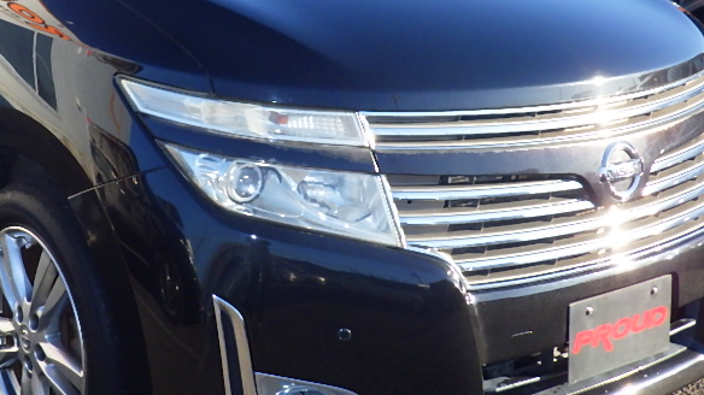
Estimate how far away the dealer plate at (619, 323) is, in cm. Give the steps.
Edge pixels: (670, 275), (569, 383)
Actual size ~ 30.3 cm
Size in pixels = sqrt((670 - 569)**2 + (383 - 275)**2) = 148 px
Focal length ~ 1210 px
Distance = focal length * actual size / size in pixels = 1210 * 30.3 / 148 = 247.7 cm
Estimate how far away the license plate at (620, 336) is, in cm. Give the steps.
Edge pixels: (670, 276), (569, 382)
Actual size ~ 30.2 cm
Size in pixels = sqrt((670 - 569)**2 + (382 - 276)**2) = 146 px
Distance = focal length * actual size / size in pixels = 1210 * 30.2 / 146 = 250.3 cm
